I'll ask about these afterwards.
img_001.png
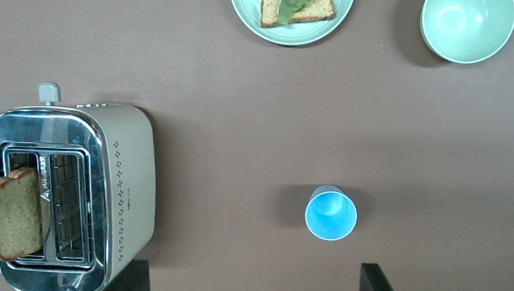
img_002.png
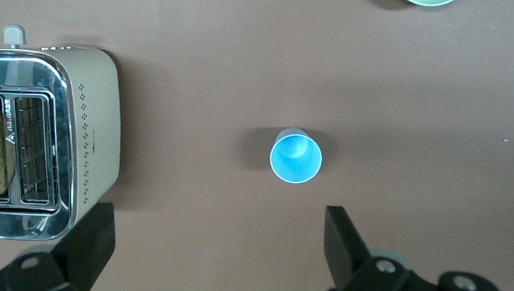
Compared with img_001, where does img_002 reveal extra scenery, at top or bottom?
Bottom
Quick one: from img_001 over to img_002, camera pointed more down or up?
Down
